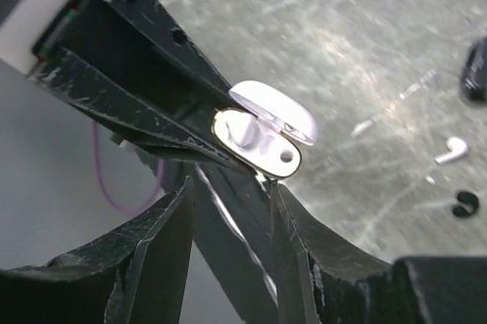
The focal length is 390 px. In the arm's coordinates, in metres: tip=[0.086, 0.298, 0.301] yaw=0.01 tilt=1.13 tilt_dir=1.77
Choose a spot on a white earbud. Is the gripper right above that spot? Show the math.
White earbud: pixel (456, 145)
Spot straight below the gripper: (345, 216)
Error right in the picture ≈ 0.114 m
Error up in the picture ≈ 0.069 m
Picture right, in the arm's axes = (cos(yaw), sin(yaw)) = (cos(0.01), sin(0.01)) = (1.000, 0.010)
Picture up, in the arm's axes = (-sin(yaw), cos(yaw)) = (-0.010, 1.000)
Move = error right · picture right + error up · picture up = 0.114 · (1.000, 0.010) + 0.069 · (-0.010, 1.000) = (0.113, 0.070) m
Goal = tip + move = (0.086, 0.298) + (0.113, 0.070) = (0.199, 0.368) m
Length of the move = √(0.113² + 0.070²) = 0.133 m
Lined up (within 0.02 m)? 0.133 ≥ 0.02, so no
